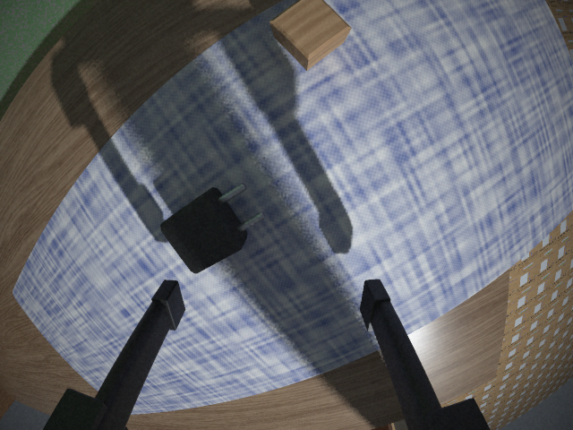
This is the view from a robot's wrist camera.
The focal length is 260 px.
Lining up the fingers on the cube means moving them 2.0 cm to the right and 13.8 cm up.
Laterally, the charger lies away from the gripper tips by 3.3 cm to the left.
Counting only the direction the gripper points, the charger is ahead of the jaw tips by 0.8 cm.
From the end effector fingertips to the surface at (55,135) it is 20.5 cm.
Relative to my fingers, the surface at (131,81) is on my left.
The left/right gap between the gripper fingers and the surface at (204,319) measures 5.4 cm to the left.
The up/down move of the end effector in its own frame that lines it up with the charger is 3.9 cm up.
